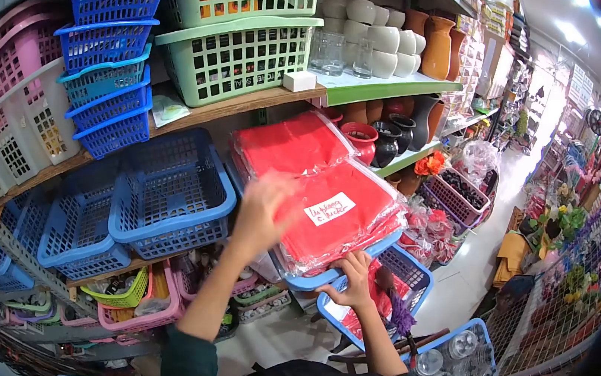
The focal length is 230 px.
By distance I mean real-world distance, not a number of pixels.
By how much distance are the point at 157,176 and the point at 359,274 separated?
69.5 cm

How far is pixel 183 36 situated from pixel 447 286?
6.546 ft

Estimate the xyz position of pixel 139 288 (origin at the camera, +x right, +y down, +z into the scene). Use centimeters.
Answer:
(-46.6, 30.5, 50.3)

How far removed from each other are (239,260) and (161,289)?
0.53 meters

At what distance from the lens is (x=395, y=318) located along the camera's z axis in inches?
24.09

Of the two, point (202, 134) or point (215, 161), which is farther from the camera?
point (202, 134)

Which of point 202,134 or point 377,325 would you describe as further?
point 202,134

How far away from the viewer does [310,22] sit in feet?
1.07

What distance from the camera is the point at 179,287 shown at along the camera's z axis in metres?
0.71

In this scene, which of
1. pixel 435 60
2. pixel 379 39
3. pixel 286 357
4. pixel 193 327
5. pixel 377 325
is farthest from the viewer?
pixel 286 357

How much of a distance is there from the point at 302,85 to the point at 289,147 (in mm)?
179

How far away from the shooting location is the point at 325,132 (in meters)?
0.56

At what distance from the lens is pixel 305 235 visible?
0.37m

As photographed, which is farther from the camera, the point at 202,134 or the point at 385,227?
the point at 202,134

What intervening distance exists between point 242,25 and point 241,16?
15mm

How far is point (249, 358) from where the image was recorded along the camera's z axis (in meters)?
1.13

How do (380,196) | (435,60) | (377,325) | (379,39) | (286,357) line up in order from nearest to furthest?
(377,325), (380,196), (379,39), (435,60), (286,357)

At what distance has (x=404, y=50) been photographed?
1.906 feet

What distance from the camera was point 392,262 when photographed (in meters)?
0.89

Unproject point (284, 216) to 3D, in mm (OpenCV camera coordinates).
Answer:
(-25, 43, 352)

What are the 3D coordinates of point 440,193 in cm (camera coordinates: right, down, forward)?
(84.3, 4.0, 118.3)

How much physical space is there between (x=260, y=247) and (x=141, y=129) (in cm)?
25.0

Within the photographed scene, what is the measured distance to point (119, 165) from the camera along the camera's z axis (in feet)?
1.92
